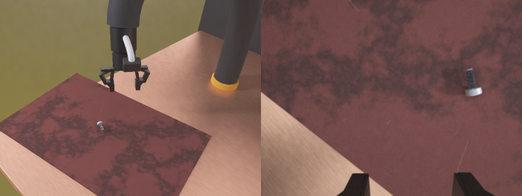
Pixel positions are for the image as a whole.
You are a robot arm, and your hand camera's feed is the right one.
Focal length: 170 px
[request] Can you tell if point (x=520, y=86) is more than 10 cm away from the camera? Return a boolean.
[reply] true
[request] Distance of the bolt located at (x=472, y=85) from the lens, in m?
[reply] roughly 0.17 m
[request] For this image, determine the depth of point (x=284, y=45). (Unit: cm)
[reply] roughly 19 cm
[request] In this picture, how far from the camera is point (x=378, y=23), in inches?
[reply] roughly 7 in
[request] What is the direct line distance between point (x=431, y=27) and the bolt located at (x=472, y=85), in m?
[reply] roughly 0.07 m
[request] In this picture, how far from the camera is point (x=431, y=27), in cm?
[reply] roughly 18 cm
